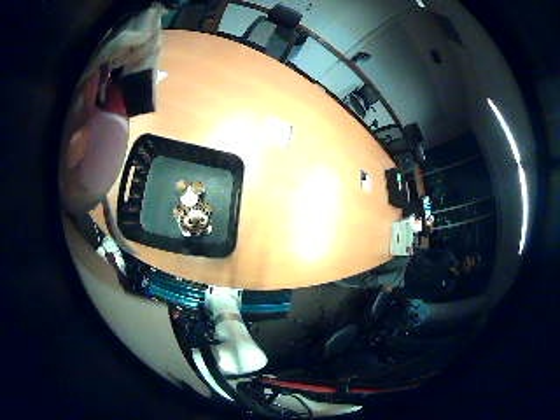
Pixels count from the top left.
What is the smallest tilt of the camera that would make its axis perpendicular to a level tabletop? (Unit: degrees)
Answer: 25
